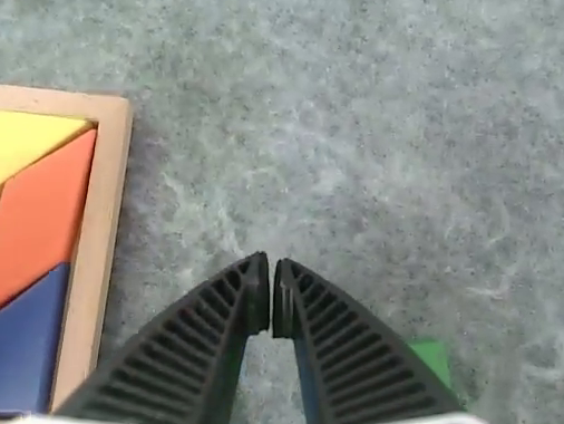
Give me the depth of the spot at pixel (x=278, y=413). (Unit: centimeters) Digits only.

17.9

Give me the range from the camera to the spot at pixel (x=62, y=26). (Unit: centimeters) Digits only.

20.2

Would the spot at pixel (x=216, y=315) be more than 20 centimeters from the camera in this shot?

No.

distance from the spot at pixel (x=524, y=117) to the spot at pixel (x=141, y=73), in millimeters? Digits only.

160

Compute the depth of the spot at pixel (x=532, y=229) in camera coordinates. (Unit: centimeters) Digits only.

19.8

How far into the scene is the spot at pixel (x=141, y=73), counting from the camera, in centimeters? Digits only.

20.1

